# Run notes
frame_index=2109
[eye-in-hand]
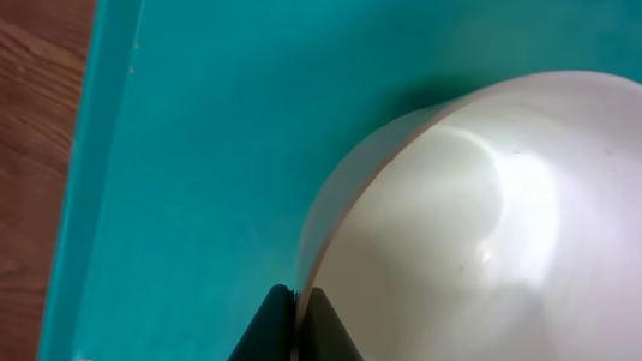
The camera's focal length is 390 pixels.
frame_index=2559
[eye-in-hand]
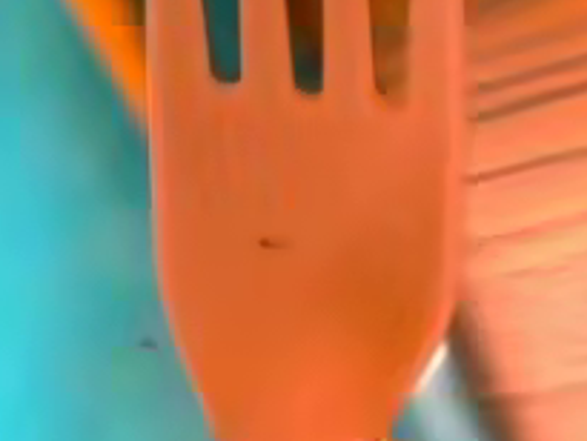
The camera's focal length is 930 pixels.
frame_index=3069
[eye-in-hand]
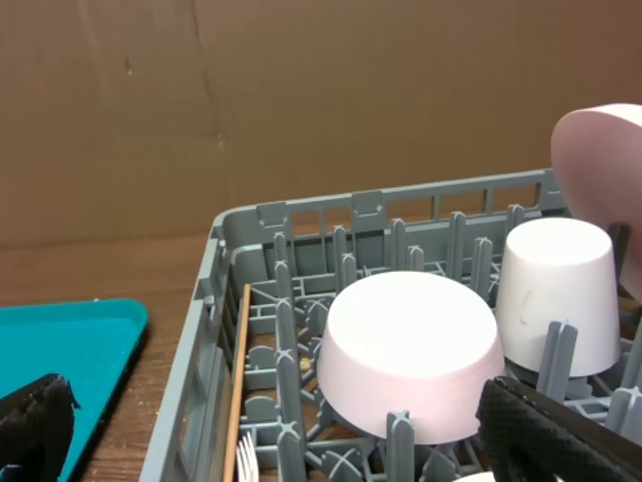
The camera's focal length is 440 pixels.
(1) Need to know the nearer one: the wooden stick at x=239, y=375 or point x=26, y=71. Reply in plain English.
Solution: Should be the wooden stick at x=239, y=375.
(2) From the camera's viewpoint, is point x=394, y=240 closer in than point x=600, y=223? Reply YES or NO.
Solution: NO
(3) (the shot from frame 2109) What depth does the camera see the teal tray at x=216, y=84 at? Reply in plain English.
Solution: About 206 mm from the camera.
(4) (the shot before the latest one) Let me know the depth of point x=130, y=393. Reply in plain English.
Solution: I'd say 140 mm.
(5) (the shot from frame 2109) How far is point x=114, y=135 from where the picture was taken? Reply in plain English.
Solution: Maybe 224 mm.
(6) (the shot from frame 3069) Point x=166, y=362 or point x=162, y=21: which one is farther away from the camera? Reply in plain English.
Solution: I think point x=162, y=21.
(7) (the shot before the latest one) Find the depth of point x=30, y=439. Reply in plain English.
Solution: 147 mm.
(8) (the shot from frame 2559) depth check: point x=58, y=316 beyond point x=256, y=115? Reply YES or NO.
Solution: YES
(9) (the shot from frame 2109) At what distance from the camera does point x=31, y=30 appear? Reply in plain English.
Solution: It's 221 mm away.
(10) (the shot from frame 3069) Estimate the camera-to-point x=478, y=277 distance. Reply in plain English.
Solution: That's 385 mm.
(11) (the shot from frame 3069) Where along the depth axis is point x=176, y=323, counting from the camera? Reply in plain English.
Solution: 438 mm.
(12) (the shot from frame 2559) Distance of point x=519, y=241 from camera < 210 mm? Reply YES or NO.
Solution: YES
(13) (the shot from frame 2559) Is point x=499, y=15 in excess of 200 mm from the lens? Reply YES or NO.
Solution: NO
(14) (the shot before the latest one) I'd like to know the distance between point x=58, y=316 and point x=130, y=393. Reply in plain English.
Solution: It comes to 16 mm.
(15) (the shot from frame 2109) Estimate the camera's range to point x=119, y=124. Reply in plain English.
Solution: I'd estimate 222 mm.
